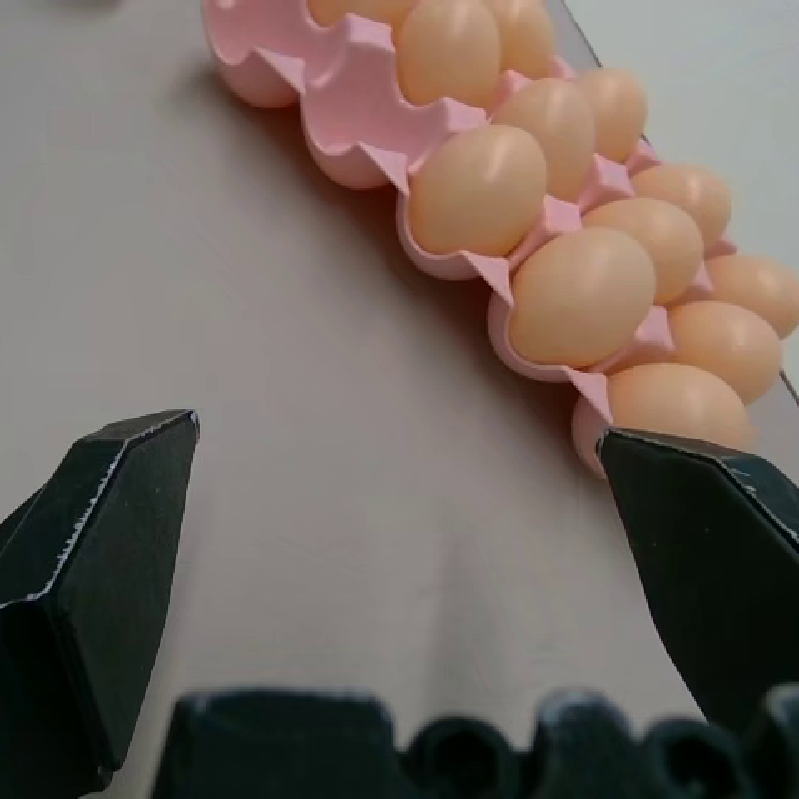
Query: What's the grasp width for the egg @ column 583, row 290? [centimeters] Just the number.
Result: 4.1
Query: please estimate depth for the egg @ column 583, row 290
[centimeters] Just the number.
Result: 18.8
